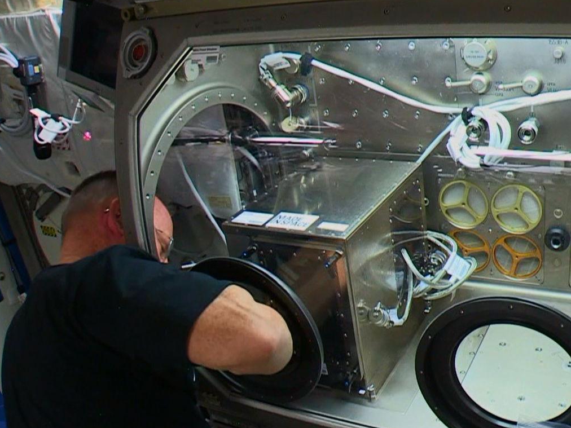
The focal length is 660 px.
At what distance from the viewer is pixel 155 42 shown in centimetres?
204

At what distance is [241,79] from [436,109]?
79cm

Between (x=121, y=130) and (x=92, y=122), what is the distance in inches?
35.7

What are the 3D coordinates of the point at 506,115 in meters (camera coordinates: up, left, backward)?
(0.35, -0.79, -2.32)

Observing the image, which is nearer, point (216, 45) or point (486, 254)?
point (216, 45)

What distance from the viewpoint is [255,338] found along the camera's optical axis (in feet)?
5.83

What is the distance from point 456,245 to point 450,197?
7.5 inches

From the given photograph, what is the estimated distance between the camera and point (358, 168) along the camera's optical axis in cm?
259

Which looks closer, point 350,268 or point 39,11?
point 350,268

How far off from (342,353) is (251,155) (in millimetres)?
957

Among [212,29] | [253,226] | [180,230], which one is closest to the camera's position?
[212,29]

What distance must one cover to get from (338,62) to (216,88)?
19.4 inches

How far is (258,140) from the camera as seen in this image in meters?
2.79

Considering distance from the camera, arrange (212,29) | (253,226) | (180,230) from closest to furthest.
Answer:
(212,29) < (253,226) < (180,230)

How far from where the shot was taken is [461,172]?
8.17ft

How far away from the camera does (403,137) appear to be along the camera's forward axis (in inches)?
101

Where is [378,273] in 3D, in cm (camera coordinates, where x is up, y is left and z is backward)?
(-21, -33, -235)

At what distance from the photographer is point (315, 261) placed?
86.0 inches

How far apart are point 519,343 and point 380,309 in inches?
20.3

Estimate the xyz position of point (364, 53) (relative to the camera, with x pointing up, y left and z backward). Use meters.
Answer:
(0.62, -0.30, -2.53)

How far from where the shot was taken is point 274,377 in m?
2.32

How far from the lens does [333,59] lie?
8.53 feet

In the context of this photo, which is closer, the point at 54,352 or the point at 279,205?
the point at 54,352
